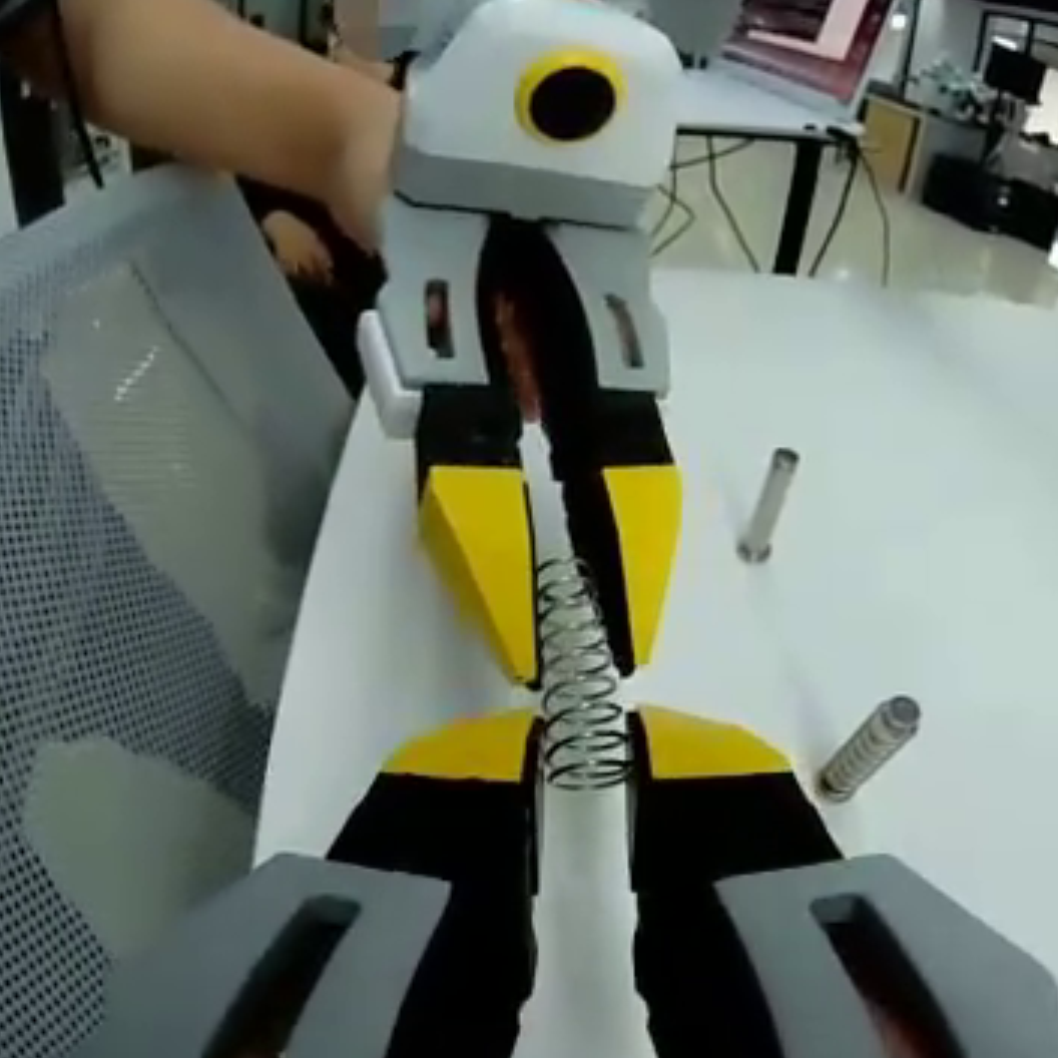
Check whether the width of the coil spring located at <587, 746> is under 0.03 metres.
Yes.
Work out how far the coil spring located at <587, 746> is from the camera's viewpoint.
11.8 centimetres.
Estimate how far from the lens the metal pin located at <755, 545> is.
28.2 centimetres.
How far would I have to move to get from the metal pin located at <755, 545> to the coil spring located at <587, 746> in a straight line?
18.4 centimetres.
